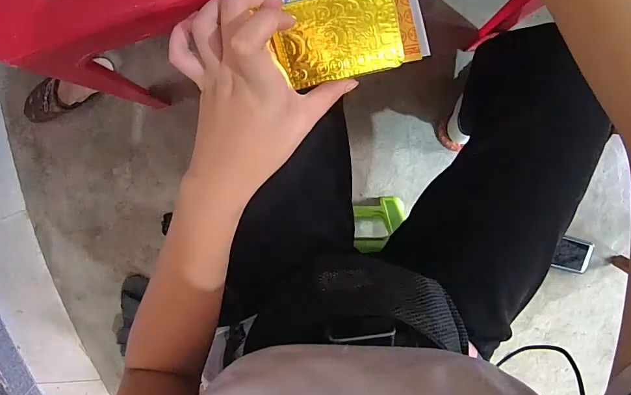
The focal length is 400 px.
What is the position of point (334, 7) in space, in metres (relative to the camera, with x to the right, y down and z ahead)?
(0.014, -0.139, 0.270)

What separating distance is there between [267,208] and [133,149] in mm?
572

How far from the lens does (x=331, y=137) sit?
0.388 m

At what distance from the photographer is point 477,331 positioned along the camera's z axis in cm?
40.2

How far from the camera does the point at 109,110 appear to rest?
0.773m

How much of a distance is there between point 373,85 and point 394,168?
0.172 meters

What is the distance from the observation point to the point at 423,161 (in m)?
0.795

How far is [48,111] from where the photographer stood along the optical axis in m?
0.726

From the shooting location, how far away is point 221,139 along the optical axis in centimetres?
25.5

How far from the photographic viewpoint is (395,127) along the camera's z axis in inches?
30.90

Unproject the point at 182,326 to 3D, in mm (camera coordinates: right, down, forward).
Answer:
(-105, 103, 295)

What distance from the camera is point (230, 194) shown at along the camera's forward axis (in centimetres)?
26.8

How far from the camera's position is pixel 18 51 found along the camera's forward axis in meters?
0.272

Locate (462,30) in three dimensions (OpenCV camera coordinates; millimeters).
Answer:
(305, -342, 736)
